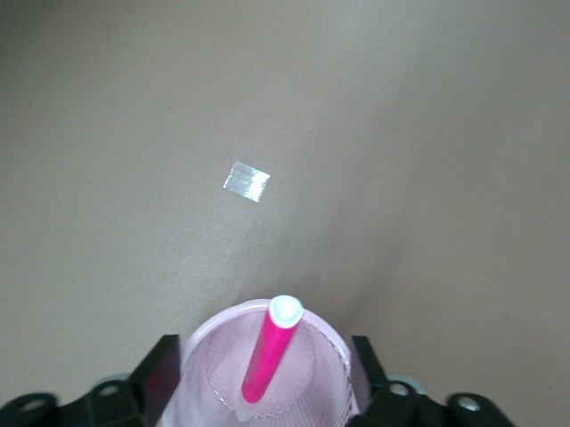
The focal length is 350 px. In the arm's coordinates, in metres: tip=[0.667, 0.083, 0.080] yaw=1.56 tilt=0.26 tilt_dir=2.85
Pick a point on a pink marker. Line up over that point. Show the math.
Pink marker: pixel (266, 355)
Going straight down, the gripper lands at: (266, 347)
Error right in the image ≈ 0.000 m
Error up in the image ≈ 0.000 m
Image right, in the arm's axes = (cos(yaw), sin(yaw)) = (cos(1.56), sin(1.56)) = (0.011, 1.000)
Image up, in the arm's axes = (-sin(yaw), cos(yaw)) = (-1.000, 0.011)
Move = error right × image right + error up × image up = 0.000 × (0.011, 1.000) + 0.000 × (-1.000, 0.011) = (0.000, 0.000) m
Target = tip + move = (0.667, 0.083) + (0.000, 0.000) = (0.667, 0.083) m
Length of the move = √(0.000² + 0.000²) = 0.000 m
Lined up to begin with (within 0.02 m)? 0.000 < 0.02, so yes
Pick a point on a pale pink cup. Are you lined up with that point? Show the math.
Pale pink cup: pixel (207, 360)
Going straight down, the gripper lands at: (266, 347)
Error right in the image ≈ -0.036 m
Error up in the image ≈ -0.016 m
Image right, in the arm's axes = (cos(yaw), sin(yaw)) = (cos(1.56), sin(1.56)) = (0.011, 1.000)
Image up, in the arm's axes = (-sin(yaw), cos(yaw)) = (-1.000, 0.011)
Move = error right × image right + error up × image up = -0.036 × (0.011, 1.000) + (-0.016) × (-1.000, 0.011) = (0.016, -0.036) m
Target = tip + move = (0.667, 0.083) + (0.016, -0.036) = (0.683, 0.047) m
Length of the move = √(0.016² + (-0.036)²) = 0.039 m
Lined up (within 0.02 m)? 0.039 ≥ 0.02, so no
